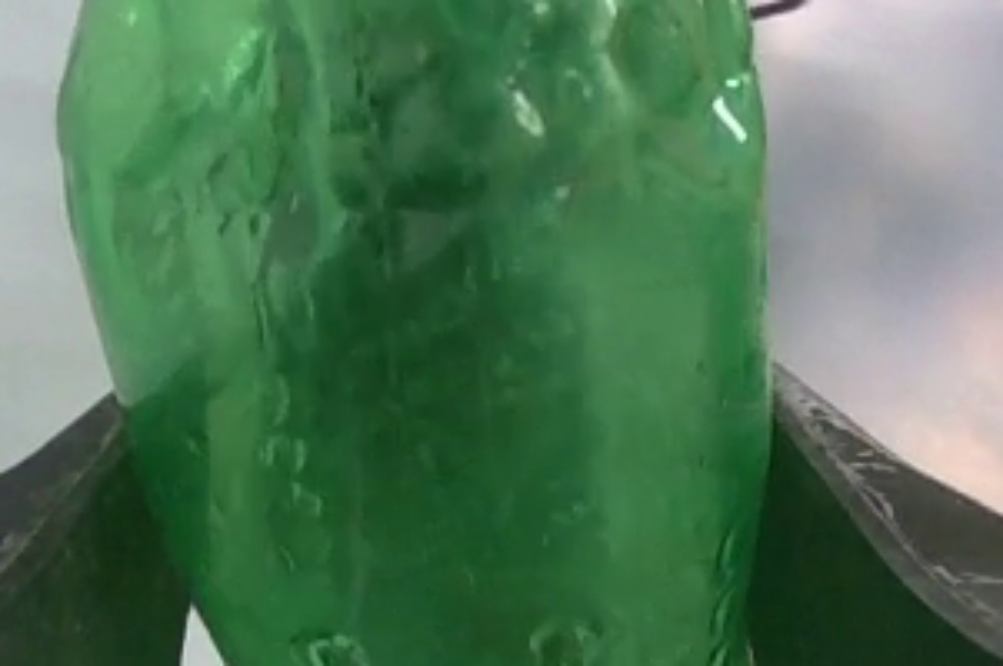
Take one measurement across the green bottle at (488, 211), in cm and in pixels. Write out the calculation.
Actual size: about 6.1 cm
Opposite edges: (73, 219), (766, 206)
Size in the image = sqrt((766 - 73)^2 + (219 - 206)^2) = 693 px
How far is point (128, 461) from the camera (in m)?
0.114
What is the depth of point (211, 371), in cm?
11.0
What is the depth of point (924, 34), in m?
0.852
